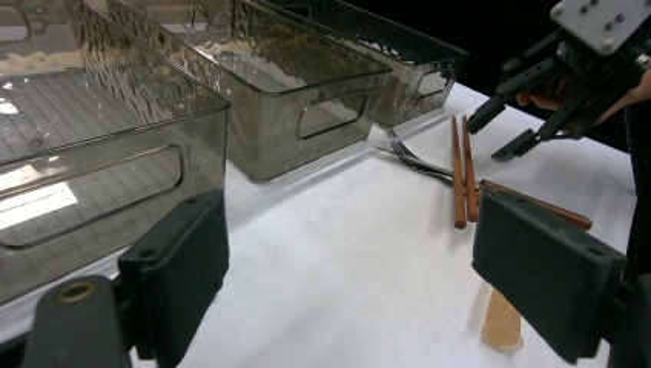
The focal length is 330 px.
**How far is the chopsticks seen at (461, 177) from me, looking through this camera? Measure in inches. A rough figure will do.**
about 12in

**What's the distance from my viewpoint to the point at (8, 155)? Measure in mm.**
about 228mm

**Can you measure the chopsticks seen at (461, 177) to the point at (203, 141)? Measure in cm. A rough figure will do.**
about 23cm

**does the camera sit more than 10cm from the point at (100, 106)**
yes

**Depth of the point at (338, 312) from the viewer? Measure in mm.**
about 188mm

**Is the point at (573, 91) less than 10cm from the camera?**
no

